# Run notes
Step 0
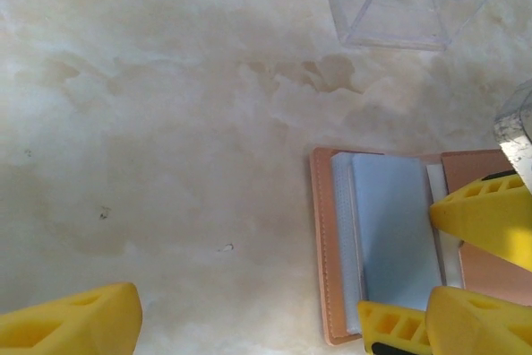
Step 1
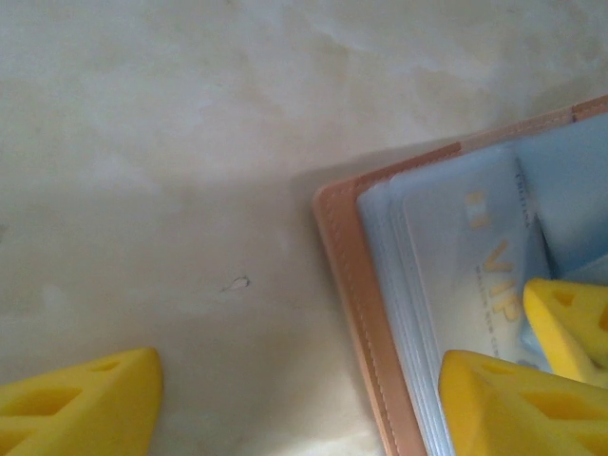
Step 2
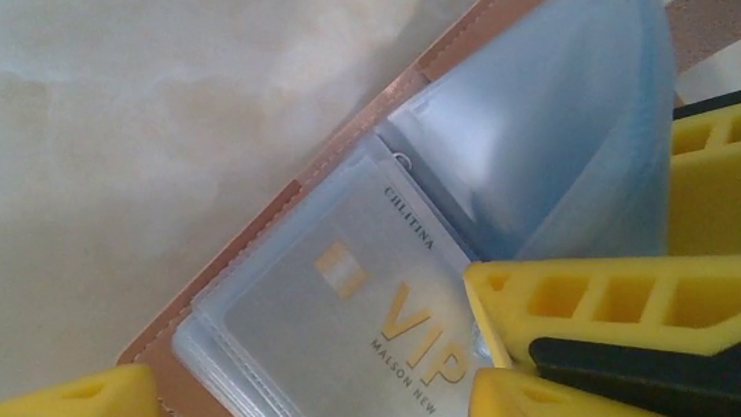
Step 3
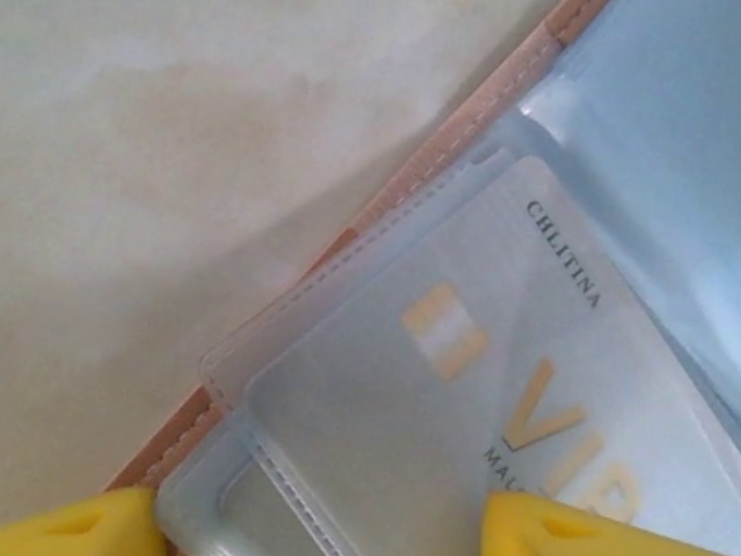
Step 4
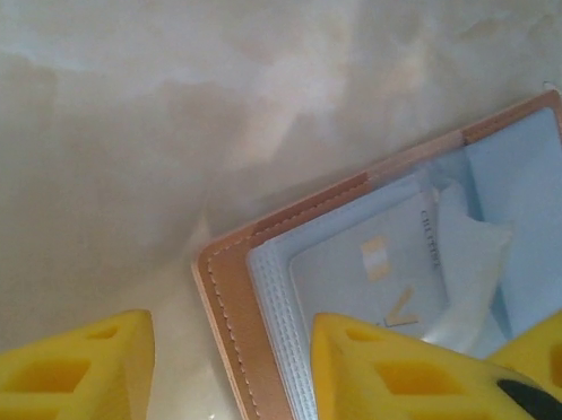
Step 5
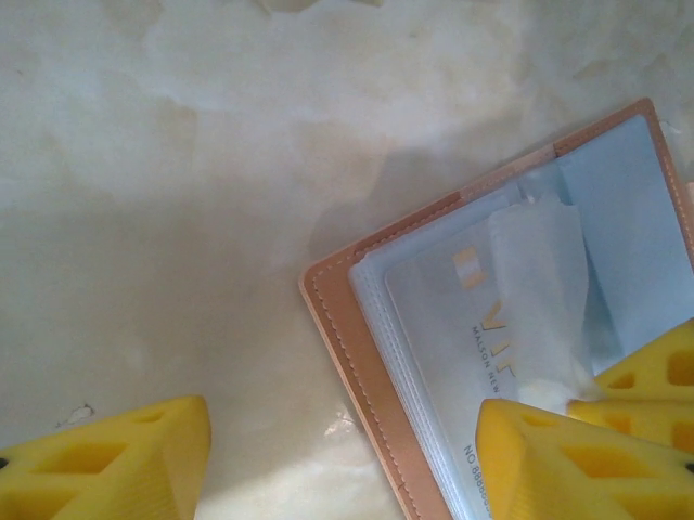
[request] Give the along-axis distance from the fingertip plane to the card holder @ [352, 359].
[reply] 2.7 cm
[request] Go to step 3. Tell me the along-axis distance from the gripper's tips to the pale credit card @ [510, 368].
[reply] 1.3 cm
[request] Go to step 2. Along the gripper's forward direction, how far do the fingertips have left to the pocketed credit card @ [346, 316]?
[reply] 2.4 cm
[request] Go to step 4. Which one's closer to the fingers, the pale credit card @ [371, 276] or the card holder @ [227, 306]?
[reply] the card holder
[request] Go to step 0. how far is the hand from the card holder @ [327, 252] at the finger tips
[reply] 9.9 cm
